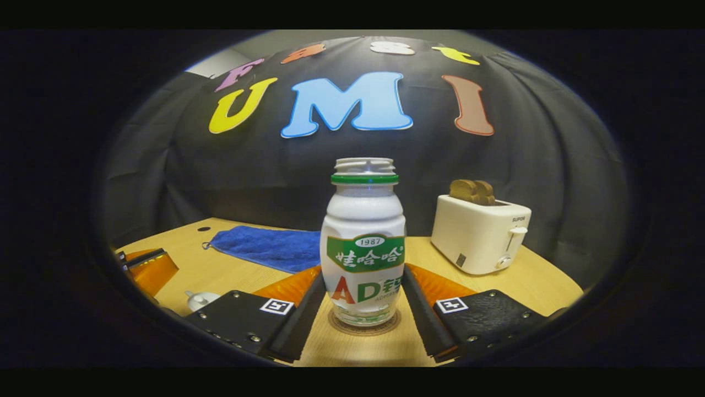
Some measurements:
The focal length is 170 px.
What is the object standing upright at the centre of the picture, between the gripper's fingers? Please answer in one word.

Bottle

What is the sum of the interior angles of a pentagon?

The interior angles of a pentagon sum to 540 degrees.

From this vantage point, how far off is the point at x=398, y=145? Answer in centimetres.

38.4 cm

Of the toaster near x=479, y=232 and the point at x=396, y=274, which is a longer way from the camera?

the toaster near x=479, y=232

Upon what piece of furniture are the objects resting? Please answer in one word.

Table

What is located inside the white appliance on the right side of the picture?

Slices of brown bread are inside the white appliance.

